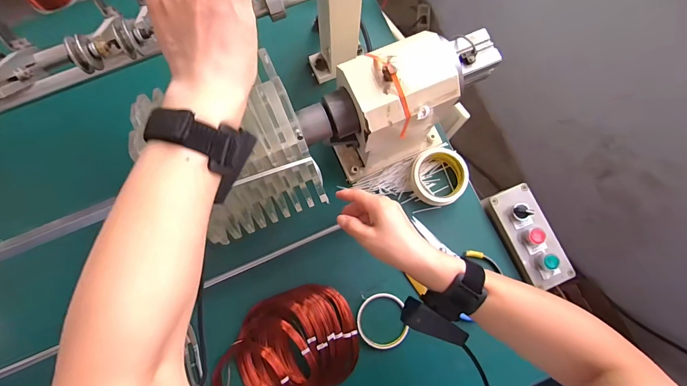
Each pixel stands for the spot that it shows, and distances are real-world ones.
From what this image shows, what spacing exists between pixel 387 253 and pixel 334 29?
34.7 cm

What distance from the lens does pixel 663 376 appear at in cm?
30.3

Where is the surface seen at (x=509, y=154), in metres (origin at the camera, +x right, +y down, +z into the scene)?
(0.747, -0.173, 1.520)

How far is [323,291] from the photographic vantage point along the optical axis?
22.13 inches

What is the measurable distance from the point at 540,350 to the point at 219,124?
365 millimetres

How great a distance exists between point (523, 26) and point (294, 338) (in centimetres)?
138.3

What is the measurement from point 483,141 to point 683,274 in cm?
84.1

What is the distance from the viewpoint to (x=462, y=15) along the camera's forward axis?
1468mm

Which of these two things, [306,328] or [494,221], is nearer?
[306,328]

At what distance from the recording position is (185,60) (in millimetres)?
241

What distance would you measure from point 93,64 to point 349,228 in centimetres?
31.6

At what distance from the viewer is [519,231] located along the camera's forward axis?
1.955ft

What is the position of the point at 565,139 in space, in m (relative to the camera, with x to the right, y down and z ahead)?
(0.794, -0.190, 1.208)

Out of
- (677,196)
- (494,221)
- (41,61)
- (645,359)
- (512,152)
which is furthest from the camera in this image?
(512,152)

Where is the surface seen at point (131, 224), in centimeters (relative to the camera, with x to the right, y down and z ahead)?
(-13.0, 1.9, 20.8)

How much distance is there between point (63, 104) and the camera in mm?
654

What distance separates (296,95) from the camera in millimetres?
614

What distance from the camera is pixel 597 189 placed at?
1156mm

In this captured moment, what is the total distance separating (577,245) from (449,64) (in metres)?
1.331

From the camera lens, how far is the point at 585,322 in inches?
12.97

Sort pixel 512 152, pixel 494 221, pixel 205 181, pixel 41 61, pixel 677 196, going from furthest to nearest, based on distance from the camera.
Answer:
pixel 512 152
pixel 677 196
pixel 494 221
pixel 41 61
pixel 205 181

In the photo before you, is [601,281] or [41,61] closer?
[41,61]

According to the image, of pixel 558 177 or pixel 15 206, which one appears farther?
pixel 558 177
